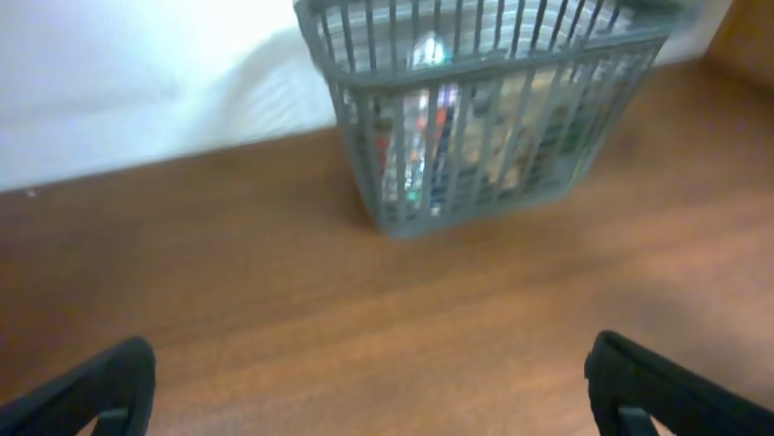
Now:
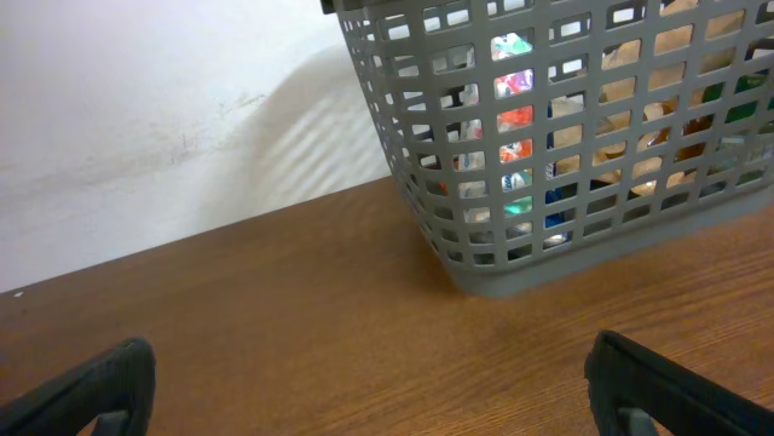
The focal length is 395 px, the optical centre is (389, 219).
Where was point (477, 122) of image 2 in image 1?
[393, 154]
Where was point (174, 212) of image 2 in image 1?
[163, 137]
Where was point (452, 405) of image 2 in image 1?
[363, 296]
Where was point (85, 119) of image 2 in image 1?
[88, 58]
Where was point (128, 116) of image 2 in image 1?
[127, 60]
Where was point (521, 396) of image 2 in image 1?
[399, 294]
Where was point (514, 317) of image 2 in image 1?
[405, 251]
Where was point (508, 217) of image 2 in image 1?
[408, 198]
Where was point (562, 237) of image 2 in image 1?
[439, 210]
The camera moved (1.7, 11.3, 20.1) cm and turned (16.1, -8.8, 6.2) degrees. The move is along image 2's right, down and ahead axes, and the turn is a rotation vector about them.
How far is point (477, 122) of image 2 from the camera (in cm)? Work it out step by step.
In image 1: (393, 154)
Lens distortion: small
Corrected for the turn = (393, 154) rotated by (-16.1, 8.8, -6.2) degrees = (453, 262)
Disparity in y = 262 - 122 = 140 px
Pixels from centre = 262 - 219 = 43 px
Depth = (focal length * move down - pixels from centre * move ahead) / disparity = (395 * 11.3 - 43 * 20.1) / 140 = (4463.5 - 864.3) / 140 = 3599.2 / 140 = 25.7 cm
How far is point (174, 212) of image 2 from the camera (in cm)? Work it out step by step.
In image 1: (163, 137)
Lens distortion: small
Corrected for the turn = (163, 137) rotated by (-16.1, 8.8, -6.2) degrees = (238, 271)
Disparity in x = 238 - 174 = 64 px
Pixels from centre = 238 - 389 = -151 px
Depth = (focal length * move right - pixels from centre * move ahead) / disparity = (395 * 1.7 - (-151) * 20.1) / 64 = (671.5 - (-3035.1)) / 64 = 3706.6 / 64 = 57.9 cm
